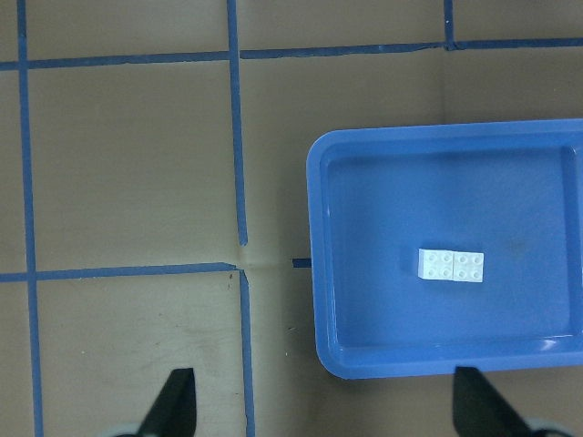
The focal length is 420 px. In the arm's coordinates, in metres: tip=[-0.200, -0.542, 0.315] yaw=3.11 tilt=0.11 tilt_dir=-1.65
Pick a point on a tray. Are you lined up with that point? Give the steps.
Tray: pixel (314, 264)
Where the gripper would land: (303, 272)
Gap right in the image ~ 0.011 m
Gap up in the image ~ 0.011 m
Image right, in the arm's axes = (cos(yaw), sin(yaw)) = (cos(3.11), sin(3.11)) = (-1.000, 0.032)
Image up, in the arm's axes = (-sin(yaw), cos(yaw)) = (-0.032, -1.000)
Move = gap right * image right + gap up * image up = 0.011 * (-1.000, 0.032) + 0.011 * (-0.032, -1.000) = (-0.011, -0.011) m
New position = tip + move = (-0.200, -0.542) + (-0.011, -0.011) = (-0.211, -0.553) m
Length of the move = sqrt((-0.011)**2 + (-0.011)**2) = 0.016 m
Lined up (within 0.02 m)? 0.016 < 0.02, so yes
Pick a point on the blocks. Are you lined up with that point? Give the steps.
Blocks: pixel (451, 264)
Where the gripper would land: (303, 272)
Gap right in the image ~ 0.161 m
Gap up in the image ~ 0.009 m
Image right, in the arm's axes = (cos(yaw), sin(yaw)) = (cos(3.11), sin(3.11)) = (-1.000, 0.032)
Image up, in the arm's axes = (-sin(yaw), cos(yaw)) = (-0.032, -1.000)
Move = gap right * image right + gap up * image up = 0.161 * (-1.000, 0.032) + 0.009 * (-0.032, -1.000) = (-0.161, -0.004) m
New position = tip + move = (-0.200, -0.542) + (-0.161, -0.004) = (-0.361, -0.546) m
Length of the move = sqrt((-0.161)**2 + (-0.004)**2) = 0.161 m
Lined up (within 0.02 m)? 0.161 >= 0.02, so no
